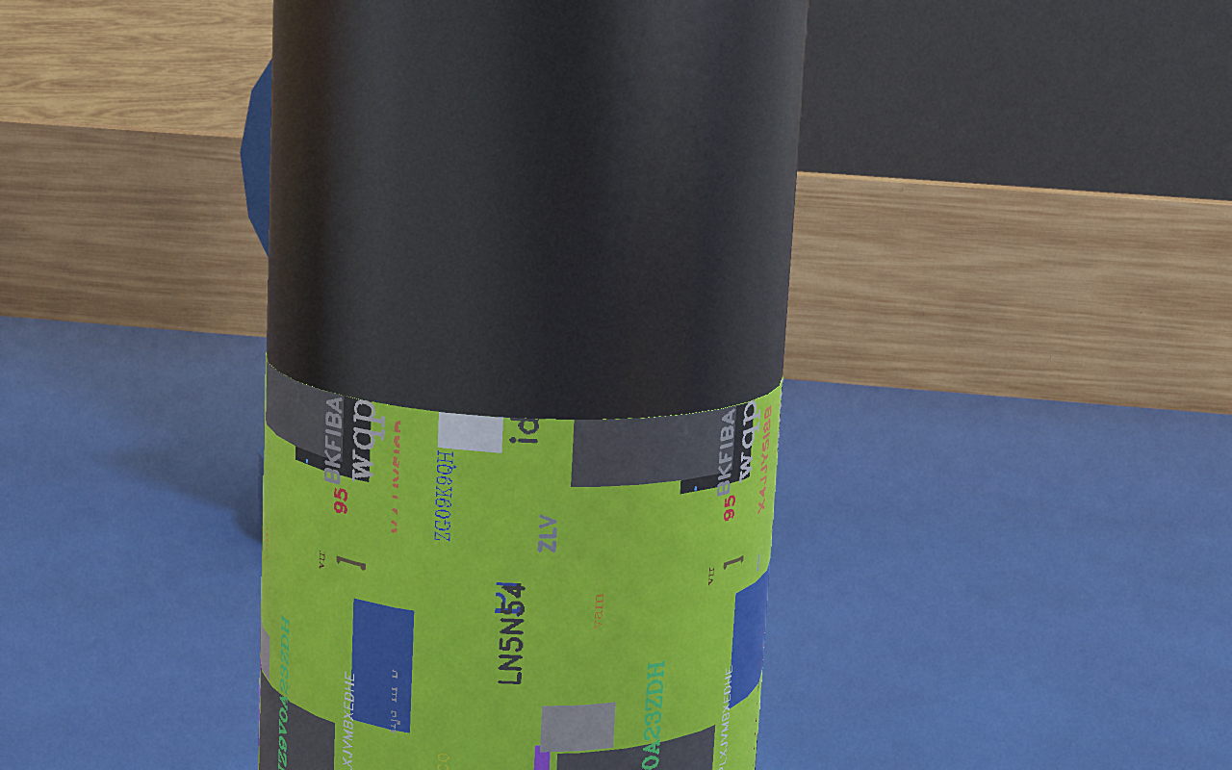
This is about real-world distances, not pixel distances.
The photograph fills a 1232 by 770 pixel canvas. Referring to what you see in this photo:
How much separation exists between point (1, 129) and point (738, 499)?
0.902 metres

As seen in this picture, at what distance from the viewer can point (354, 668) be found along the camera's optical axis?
34.0 cm

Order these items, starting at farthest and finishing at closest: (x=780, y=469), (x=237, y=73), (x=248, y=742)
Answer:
(x=237, y=73) → (x=780, y=469) → (x=248, y=742)

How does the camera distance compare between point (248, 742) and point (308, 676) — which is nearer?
point (308, 676)

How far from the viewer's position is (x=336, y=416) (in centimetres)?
33.5

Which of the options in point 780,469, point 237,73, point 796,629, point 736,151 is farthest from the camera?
point 237,73

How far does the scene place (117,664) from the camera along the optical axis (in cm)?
65.5

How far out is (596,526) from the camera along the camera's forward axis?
33.0 cm

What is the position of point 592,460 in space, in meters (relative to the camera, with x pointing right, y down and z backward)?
(-0.004, 0.012, -0.328)

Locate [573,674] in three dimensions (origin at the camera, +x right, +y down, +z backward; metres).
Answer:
(-0.007, 0.045, -0.335)

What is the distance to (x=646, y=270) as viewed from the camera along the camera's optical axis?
324mm

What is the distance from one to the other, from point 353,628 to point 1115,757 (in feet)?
1.138

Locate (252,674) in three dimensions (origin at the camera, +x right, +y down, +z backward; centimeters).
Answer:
(-11.1, 8.8, -65.3)

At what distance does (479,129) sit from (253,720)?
33.9 cm

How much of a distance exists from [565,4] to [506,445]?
0.067 m

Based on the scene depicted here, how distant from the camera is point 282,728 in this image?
356mm

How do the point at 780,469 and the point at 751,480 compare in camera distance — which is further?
the point at 780,469

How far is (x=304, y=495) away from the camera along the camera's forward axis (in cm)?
34.3

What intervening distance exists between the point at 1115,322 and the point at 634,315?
0.815 metres

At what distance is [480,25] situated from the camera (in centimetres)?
31.3

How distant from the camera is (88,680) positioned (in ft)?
2.102

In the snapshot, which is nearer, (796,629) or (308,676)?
(308,676)

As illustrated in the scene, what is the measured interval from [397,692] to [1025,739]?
33.9 centimetres
